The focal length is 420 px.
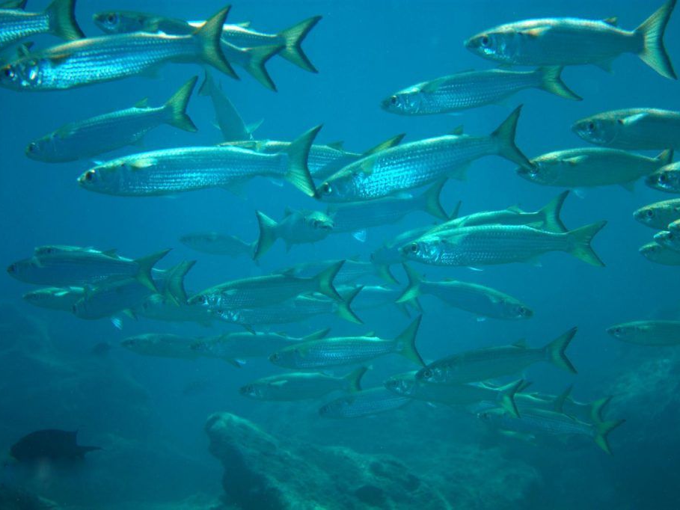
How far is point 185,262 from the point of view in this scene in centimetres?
549

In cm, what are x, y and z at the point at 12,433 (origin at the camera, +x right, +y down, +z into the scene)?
(-953, 519, 1213)

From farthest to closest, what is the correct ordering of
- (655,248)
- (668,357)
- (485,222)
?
(668,357)
(485,222)
(655,248)

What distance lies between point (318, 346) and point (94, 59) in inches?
170

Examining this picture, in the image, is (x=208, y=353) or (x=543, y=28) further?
(x=208, y=353)

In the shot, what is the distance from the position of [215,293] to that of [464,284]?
3.83 m

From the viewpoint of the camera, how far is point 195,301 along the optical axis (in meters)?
5.48

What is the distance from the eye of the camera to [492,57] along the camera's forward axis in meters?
4.21

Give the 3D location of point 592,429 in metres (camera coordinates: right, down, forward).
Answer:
(3.92, 2.72, 6.52)

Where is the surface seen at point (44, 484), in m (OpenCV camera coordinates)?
(-6.30, 4.89, 8.90)

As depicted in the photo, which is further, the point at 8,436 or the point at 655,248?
the point at 8,436

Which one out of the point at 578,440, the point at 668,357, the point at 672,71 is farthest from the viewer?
the point at 668,357

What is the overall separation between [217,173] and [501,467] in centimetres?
926

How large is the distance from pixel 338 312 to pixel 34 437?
4.50 meters

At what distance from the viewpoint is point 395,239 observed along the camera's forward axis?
8.20 m

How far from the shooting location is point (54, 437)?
19.1 feet

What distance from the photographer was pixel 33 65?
11.0 ft

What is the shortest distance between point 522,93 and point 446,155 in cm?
3284

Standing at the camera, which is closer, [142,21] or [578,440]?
[142,21]

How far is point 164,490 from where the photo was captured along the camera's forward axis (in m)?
12.9

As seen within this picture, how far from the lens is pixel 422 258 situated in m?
4.65

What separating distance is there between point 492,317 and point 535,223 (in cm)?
174

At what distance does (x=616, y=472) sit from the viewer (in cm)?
965
